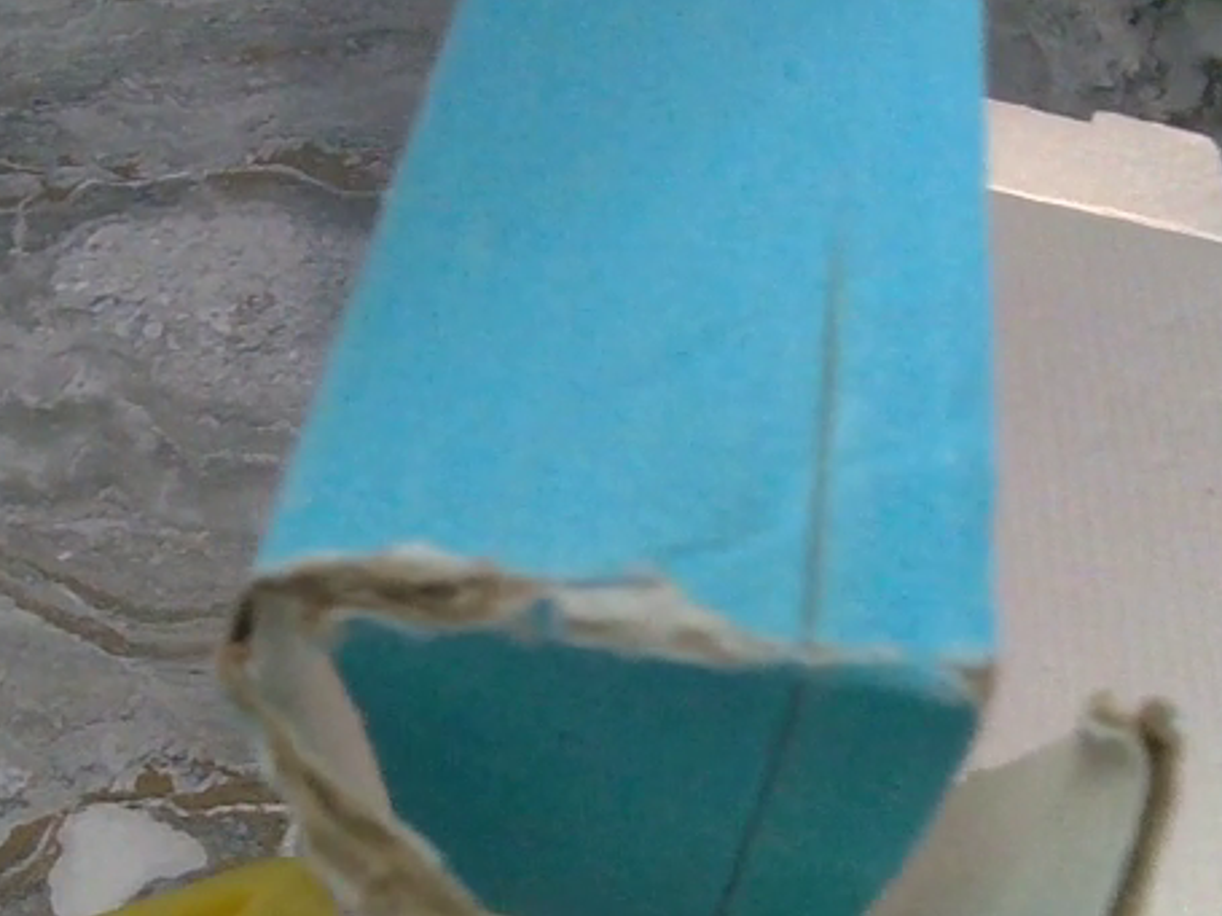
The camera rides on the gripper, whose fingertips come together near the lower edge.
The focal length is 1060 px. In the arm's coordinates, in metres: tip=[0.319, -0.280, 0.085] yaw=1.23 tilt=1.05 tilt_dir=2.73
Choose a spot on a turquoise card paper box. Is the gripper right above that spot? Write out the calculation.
Turquoise card paper box: pixel (632, 527)
Going straight down, the gripper lands at: (543, 911)
Gap right in the image ≈ -0.001 m
Gap up in the image ≈ 0.006 m
Image right, in the arm's axes = (cos(yaw), sin(yaw)) = (cos(1.23), sin(1.23)) = (0.334, 0.942)
Image up, in the arm's axes = (-sin(yaw), cos(yaw)) = (-0.942, 0.334)
Move = gap right × image right + gap up × image up = -0.001 × (0.334, 0.942) + 0.006 × (-0.942, 0.334) = (-0.006, 0.001) m
Goal = tip + move = (0.319, -0.280) + (-0.006, 0.001) = (0.313, -0.279) m
Length of the move = √((-0.006)² + 0.001²) = 0.006 m
Lined up (within 0.02 m)? 0.006 < 0.02, so yes
